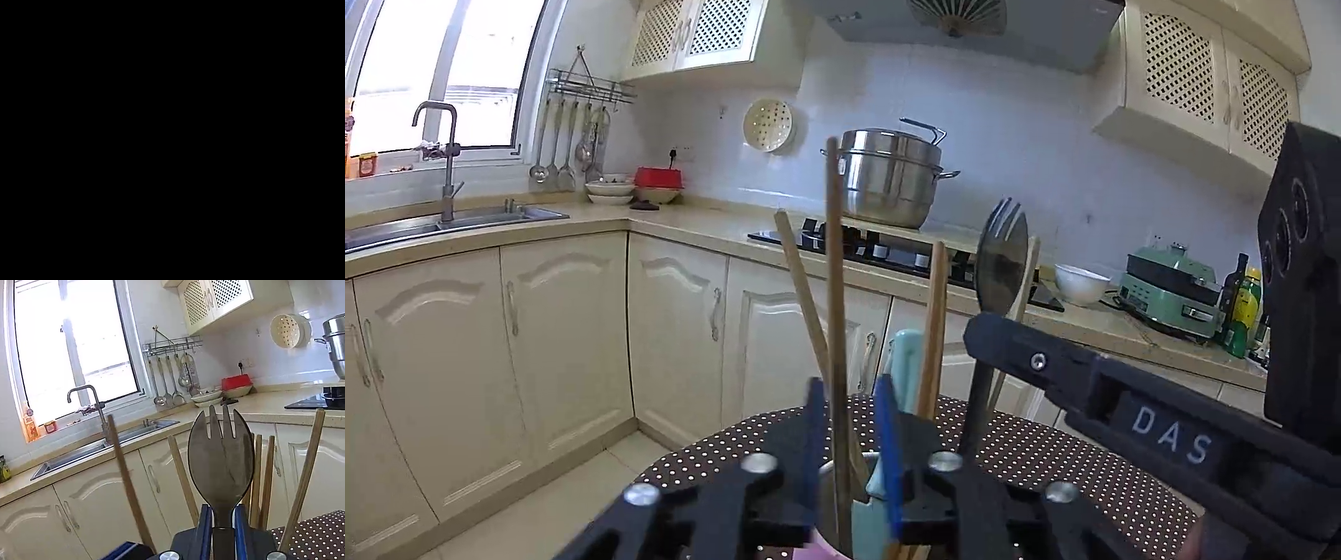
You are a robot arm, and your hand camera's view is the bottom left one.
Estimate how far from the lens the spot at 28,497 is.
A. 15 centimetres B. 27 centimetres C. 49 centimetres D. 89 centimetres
D. 89 centimetres
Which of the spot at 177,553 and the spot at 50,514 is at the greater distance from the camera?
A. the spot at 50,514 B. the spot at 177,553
A. the spot at 50,514
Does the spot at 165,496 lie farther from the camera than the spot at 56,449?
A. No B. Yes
A. No
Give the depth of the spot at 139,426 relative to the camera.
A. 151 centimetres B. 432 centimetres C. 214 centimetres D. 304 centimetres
A. 151 centimetres
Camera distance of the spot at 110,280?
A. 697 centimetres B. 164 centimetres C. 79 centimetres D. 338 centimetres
B. 164 centimetres
